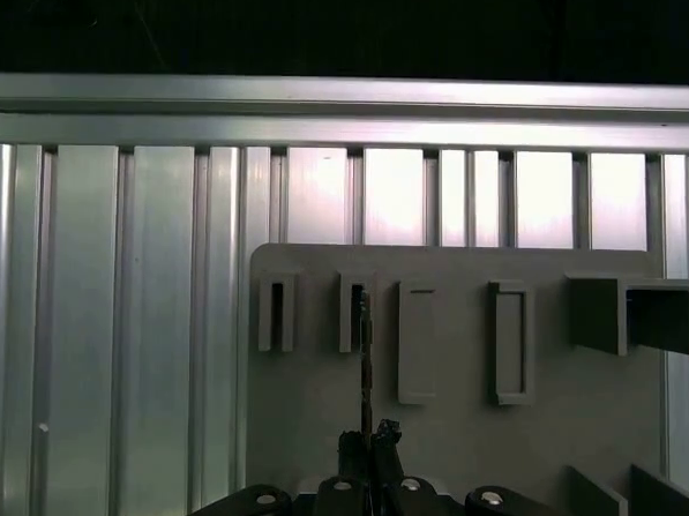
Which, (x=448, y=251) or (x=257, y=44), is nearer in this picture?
(x=448, y=251)

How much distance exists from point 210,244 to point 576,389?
0.20m

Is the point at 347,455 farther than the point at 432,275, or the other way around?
the point at 432,275

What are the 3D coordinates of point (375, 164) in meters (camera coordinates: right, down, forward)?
(0.016, -0.048, 0.237)

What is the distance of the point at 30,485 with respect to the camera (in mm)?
223

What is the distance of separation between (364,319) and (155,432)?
0.14 m

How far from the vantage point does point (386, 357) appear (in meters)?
0.23

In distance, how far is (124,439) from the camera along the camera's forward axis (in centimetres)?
22.6

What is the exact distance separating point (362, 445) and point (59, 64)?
3.807ft

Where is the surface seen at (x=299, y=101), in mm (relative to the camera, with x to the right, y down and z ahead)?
(-23, -81, 235)

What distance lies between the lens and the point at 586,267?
234mm

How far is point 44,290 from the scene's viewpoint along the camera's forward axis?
0.747 ft

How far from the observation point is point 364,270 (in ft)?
0.75

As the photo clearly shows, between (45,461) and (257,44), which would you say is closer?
(45,461)

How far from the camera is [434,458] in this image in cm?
22.7

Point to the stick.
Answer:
(362, 357)

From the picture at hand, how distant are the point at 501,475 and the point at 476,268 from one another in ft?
0.34

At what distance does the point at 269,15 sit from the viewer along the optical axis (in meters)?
1.01
